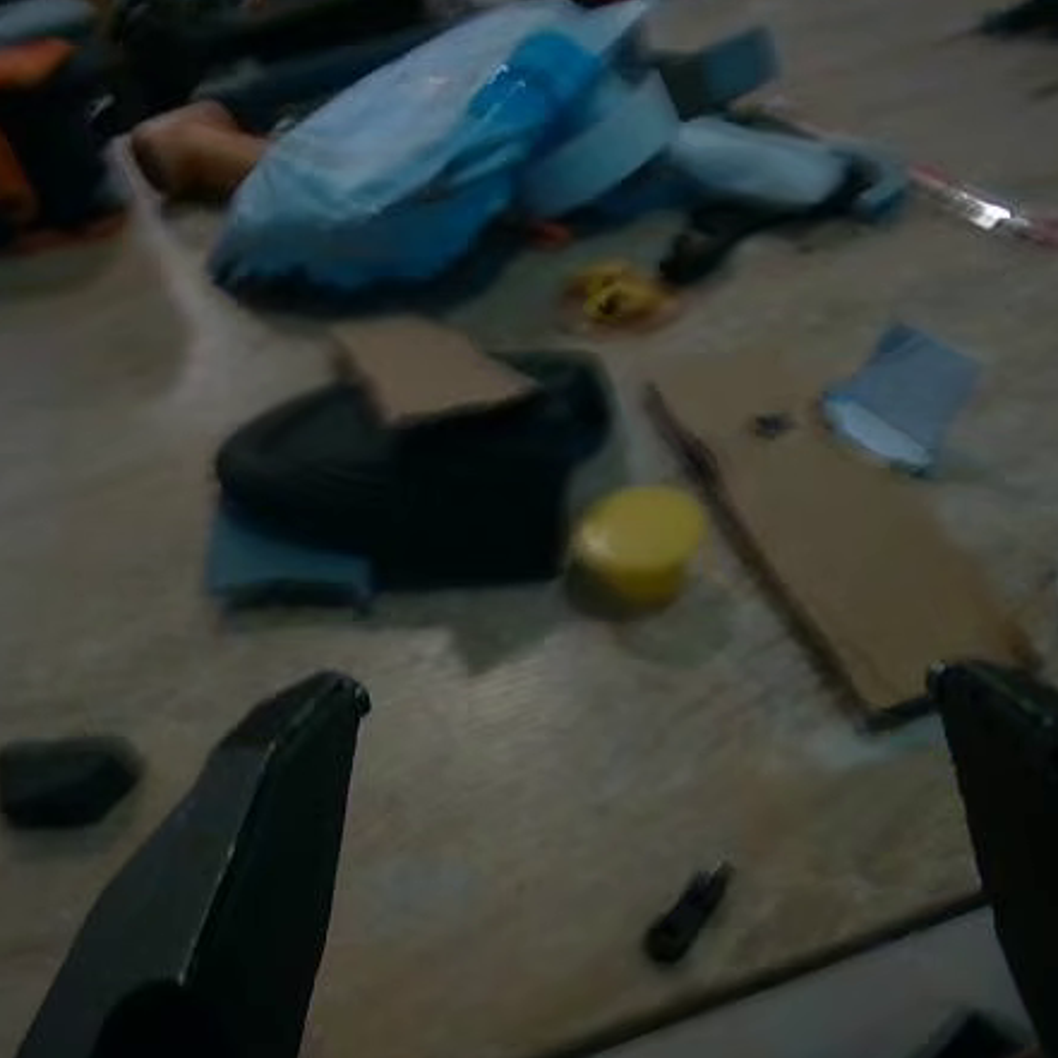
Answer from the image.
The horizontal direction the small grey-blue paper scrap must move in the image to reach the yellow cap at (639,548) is left.
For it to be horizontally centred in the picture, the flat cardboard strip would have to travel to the left.
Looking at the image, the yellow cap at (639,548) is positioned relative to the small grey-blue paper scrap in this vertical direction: down.
